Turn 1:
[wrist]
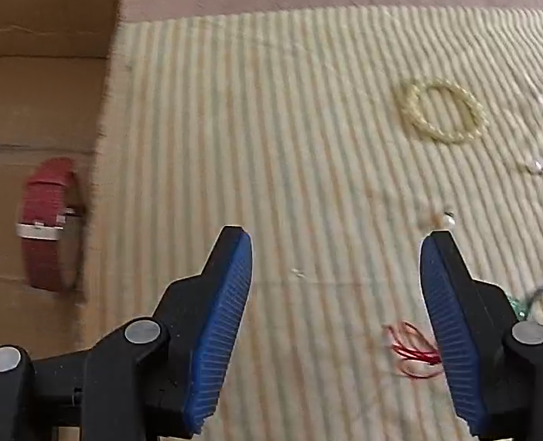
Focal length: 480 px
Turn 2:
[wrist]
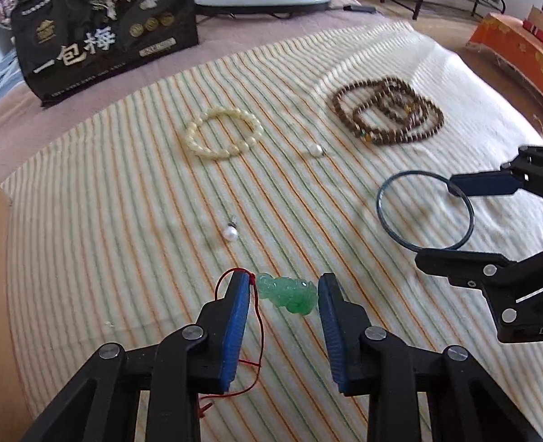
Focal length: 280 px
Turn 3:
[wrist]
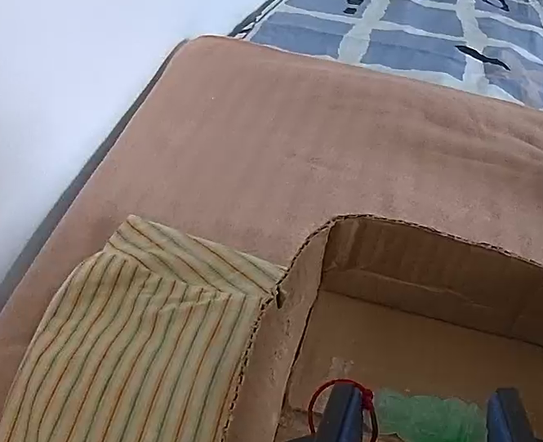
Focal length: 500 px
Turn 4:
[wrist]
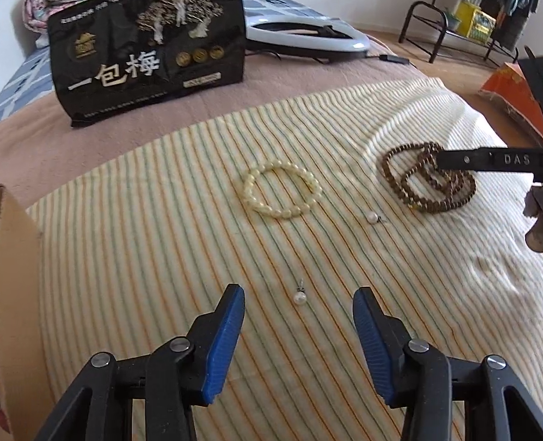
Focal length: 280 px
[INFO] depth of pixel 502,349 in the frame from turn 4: 0.148 m
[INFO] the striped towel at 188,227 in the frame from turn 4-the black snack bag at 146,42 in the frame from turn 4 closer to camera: The striped towel
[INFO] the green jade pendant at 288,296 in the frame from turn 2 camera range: 0.118 m
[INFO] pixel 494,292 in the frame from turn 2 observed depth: 0.097 m
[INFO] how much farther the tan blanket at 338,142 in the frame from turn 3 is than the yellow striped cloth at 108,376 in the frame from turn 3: 0.162 m
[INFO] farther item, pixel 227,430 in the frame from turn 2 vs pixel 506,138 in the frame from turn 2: Pixel 506,138 in the frame from turn 2
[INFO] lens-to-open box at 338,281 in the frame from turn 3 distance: 0.291 m
